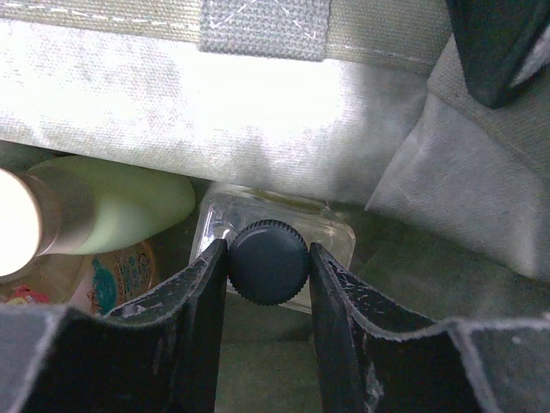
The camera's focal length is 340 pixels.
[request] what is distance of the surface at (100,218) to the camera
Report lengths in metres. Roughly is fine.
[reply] 0.18 m.
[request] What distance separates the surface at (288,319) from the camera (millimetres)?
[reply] 320 mm.
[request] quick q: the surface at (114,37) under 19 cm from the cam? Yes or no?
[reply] Yes.
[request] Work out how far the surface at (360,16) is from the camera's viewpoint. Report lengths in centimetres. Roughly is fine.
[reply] 11 cm.
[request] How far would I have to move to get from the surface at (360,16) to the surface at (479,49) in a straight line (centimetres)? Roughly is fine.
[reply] 4 cm.
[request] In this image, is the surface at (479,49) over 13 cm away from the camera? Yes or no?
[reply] No.
